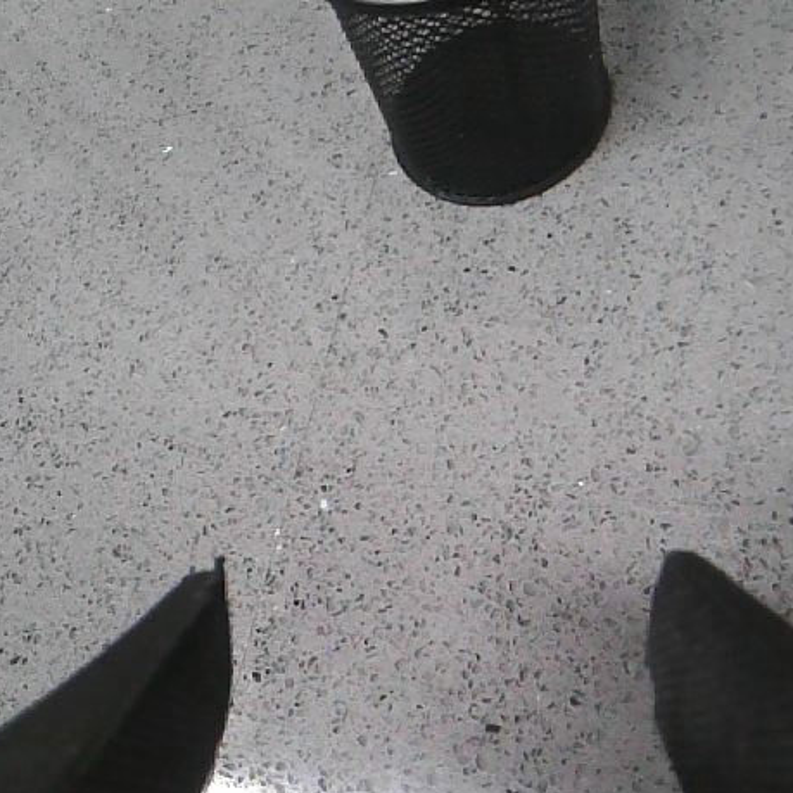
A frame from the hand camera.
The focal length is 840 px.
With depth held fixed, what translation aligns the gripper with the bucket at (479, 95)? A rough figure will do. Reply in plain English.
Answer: Shift 0.01 meters right and 0.07 meters up.
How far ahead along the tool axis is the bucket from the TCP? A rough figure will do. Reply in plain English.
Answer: 0.18 meters or so.
